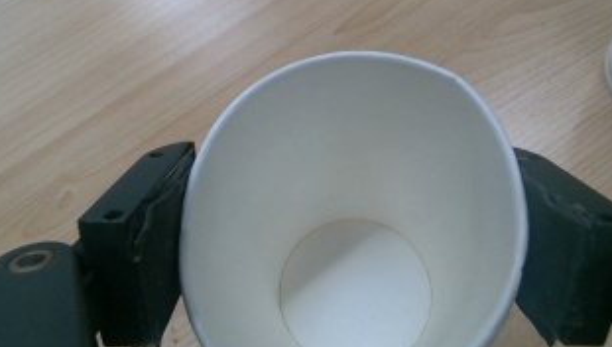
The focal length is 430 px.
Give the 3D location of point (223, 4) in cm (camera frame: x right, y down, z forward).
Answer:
(-4.7, -9.6, 24.6)

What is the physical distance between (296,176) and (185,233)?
0.130ft

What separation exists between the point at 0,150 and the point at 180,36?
11.1 centimetres

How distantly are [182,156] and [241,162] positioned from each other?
0.013m

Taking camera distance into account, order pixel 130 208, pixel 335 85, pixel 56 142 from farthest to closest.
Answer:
pixel 56 142
pixel 335 85
pixel 130 208

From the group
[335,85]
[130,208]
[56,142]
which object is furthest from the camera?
[56,142]

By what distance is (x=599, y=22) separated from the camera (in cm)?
19.2

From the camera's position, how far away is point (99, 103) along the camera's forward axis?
0.742ft

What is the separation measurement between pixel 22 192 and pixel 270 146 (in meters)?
0.166

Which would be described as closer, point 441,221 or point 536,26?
point 441,221

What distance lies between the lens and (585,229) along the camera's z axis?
2.69 inches

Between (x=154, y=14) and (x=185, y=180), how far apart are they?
0.659 feet

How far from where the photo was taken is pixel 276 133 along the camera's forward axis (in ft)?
0.333

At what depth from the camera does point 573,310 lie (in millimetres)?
72

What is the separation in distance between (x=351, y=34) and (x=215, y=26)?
7.7cm

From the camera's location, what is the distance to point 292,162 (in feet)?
0.364

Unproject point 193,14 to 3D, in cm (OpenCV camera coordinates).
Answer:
(-6.4, -9.1, 24.7)

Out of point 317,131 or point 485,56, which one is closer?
point 317,131

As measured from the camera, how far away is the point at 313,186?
124 millimetres

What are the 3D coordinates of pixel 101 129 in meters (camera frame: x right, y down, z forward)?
(-0.103, -0.022, 0.217)

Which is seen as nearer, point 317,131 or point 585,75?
point 317,131

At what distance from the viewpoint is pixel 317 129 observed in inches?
4.15

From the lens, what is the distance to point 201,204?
0.088 meters
